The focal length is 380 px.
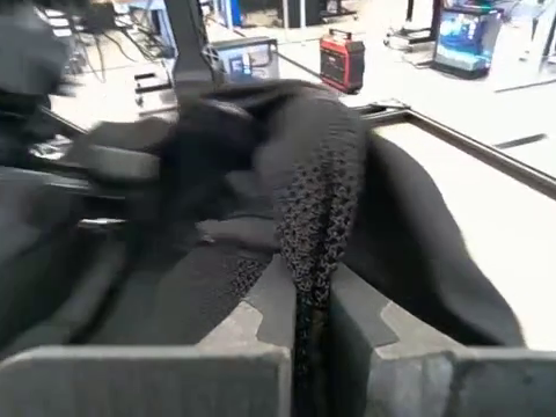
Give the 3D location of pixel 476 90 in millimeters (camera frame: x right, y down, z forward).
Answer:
(1688, -999, 3199)

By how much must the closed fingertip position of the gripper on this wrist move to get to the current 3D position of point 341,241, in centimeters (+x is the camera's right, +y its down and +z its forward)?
(0.6, -1.1, -2.1)

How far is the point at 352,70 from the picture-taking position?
3.376 meters

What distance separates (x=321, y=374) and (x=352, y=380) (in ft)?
0.066

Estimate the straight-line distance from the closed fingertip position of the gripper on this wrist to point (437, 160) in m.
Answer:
0.543

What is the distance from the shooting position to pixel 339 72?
341.9 centimetres

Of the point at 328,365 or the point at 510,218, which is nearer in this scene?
the point at 328,365

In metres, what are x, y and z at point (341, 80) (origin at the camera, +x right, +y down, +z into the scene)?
(0.576, -1.169, 3.439)

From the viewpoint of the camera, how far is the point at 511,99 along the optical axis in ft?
9.794

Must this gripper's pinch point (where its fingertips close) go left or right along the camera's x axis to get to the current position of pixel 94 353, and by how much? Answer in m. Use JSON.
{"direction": "left", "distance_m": 0.025}

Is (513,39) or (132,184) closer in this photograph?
(132,184)

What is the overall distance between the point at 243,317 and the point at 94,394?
1.38 inches

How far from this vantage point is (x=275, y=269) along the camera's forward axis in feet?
0.300

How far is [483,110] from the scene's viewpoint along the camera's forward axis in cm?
283.4

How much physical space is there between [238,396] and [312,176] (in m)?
0.063

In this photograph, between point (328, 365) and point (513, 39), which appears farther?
point (513, 39)

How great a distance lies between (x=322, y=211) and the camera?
0.293 feet

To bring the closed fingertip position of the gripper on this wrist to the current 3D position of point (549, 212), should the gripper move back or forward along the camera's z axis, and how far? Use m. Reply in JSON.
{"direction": "forward", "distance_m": 0.346}

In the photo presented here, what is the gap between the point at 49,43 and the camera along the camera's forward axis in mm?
175

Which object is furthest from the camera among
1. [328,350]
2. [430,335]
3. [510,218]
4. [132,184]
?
[510,218]

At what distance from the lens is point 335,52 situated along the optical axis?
339.5 cm

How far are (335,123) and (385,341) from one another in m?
0.059

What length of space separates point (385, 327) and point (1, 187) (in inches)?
7.82

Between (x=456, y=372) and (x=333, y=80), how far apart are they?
3.730 meters

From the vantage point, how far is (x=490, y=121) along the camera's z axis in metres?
2.666

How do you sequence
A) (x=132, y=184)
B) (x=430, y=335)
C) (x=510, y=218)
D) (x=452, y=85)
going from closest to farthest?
(x=430, y=335) < (x=132, y=184) < (x=510, y=218) < (x=452, y=85)

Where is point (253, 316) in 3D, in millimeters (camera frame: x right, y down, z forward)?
(-4, 19, 67)
